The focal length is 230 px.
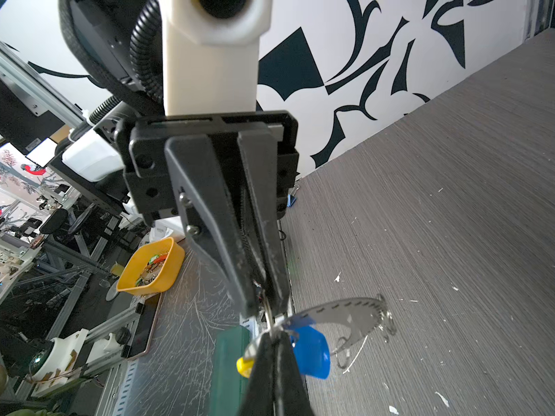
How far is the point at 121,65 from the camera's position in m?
0.150

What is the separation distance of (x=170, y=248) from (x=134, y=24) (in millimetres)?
664

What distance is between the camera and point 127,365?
0.607 metres

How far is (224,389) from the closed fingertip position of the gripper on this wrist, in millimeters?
405

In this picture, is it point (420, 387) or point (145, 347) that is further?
point (145, 347)

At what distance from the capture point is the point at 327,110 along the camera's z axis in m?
0.647

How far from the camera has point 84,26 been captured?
134mm

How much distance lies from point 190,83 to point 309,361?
0.141 meters

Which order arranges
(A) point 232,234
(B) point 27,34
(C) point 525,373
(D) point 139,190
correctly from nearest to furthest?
(A) point 232,234
(D) point 139,190
(C) point 525,373
(B) point 27,34

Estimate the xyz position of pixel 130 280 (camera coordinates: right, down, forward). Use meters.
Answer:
(-0.508, 0.236, 0.798)

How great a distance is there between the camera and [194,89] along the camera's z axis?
0.115 meters

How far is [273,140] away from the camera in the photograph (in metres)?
0.119

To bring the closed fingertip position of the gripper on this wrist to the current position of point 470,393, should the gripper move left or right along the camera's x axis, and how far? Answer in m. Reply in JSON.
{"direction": "right", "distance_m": 0.229}

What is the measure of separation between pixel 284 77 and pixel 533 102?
0.493m

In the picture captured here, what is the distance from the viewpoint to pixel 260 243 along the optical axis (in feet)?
0.320

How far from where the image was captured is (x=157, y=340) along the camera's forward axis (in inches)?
23.68

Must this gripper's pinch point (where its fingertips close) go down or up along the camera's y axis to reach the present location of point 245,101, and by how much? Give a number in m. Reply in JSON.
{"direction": "up", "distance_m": 0.106}

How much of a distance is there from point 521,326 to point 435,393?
12.9 centimetres

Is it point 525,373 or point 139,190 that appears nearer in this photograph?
point 139,190

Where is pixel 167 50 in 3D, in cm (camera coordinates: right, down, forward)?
(-4.7, -6.3, 9.9)

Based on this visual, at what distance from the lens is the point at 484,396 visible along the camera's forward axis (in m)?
0.268

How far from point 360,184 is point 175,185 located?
0.497 m

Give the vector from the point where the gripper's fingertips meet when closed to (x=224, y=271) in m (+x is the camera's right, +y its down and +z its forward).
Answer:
(-0.021, -0.024, 0.012)

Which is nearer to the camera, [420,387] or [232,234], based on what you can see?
[232,234]

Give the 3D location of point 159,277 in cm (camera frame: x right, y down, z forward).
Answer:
(-34.1, 18.7, 66.5)

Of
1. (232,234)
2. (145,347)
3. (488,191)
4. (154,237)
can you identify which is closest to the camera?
(232,234)

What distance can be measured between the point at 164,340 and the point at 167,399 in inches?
5.30
